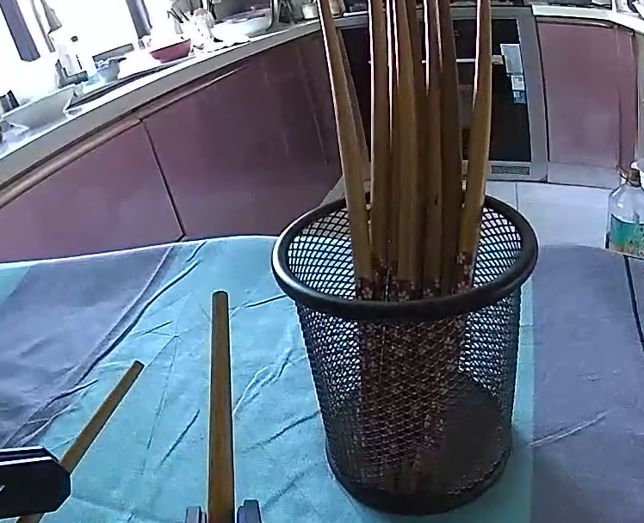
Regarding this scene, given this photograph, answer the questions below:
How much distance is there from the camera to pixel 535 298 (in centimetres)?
28.4

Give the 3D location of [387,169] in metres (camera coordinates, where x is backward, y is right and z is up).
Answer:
(-0.201, 0.025, 0.036)

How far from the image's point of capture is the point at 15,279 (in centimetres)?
43.8

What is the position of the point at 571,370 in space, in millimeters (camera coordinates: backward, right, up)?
(-234, 123, -45)

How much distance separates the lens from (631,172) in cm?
142.8

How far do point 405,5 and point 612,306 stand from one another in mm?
187

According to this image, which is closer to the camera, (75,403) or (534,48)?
(75,403)

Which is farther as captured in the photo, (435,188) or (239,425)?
(239,425)

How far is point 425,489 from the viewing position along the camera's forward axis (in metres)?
0.178

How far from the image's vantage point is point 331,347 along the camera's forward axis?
162 millimetres

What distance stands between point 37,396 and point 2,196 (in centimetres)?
59.8

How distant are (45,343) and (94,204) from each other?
2.189ft

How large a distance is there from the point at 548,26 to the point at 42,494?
225.4 centimetres

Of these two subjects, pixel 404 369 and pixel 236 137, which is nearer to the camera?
pixel 404 369

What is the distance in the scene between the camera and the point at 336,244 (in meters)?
0.206

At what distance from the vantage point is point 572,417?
210 millimetres

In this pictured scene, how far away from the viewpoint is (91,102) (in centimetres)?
107.9

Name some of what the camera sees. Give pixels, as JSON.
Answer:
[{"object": "mesh cup", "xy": [412, 366]}]
